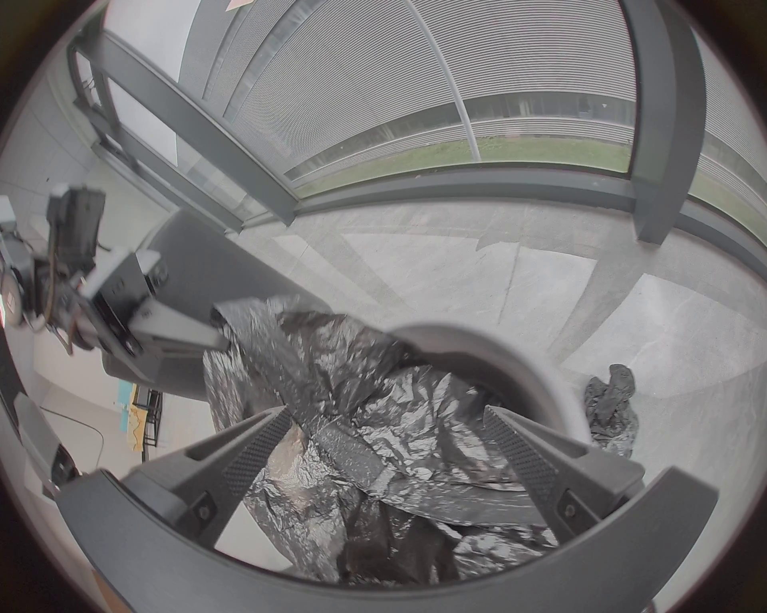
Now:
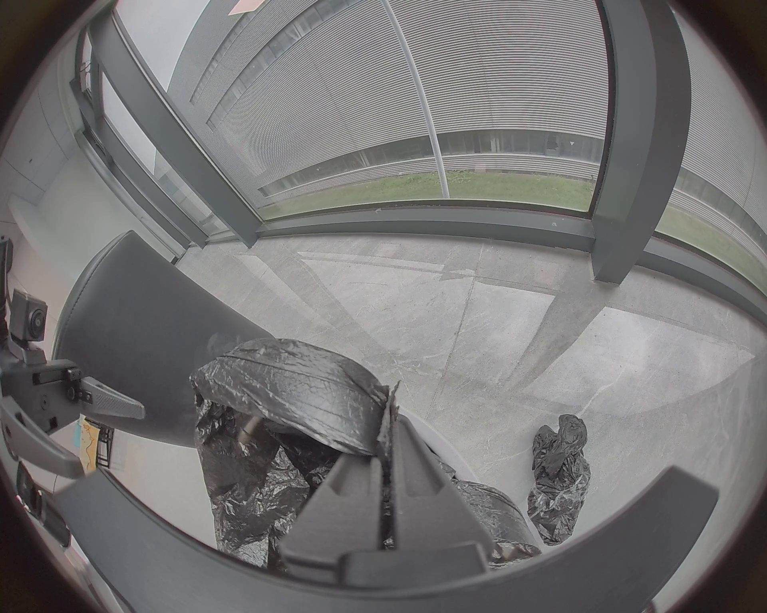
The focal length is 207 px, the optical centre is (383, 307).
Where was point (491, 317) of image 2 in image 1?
[540, 273]
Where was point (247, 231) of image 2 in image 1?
[285, 210]
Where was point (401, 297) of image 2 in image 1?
[449, 258]
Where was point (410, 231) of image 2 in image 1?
[451, 196]
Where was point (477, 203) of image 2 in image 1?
[517, 165]
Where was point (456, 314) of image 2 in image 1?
[505, 271]
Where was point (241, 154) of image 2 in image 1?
[272, 136]
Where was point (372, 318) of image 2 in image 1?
[422, 280]
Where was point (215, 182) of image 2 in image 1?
[247, 167]
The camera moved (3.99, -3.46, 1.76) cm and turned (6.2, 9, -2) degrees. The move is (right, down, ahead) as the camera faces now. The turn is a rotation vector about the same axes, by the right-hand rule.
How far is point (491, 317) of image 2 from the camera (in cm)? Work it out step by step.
In image 1: (540, 273)
Lens distortion: too large to triangulate
Depth by eye ≈ 36.5 cm
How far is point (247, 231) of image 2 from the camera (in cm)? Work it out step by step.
In image 1: (285, 210)
Lens distortion: too large to triangulate
Depth by eye ≈ 99.4 cm
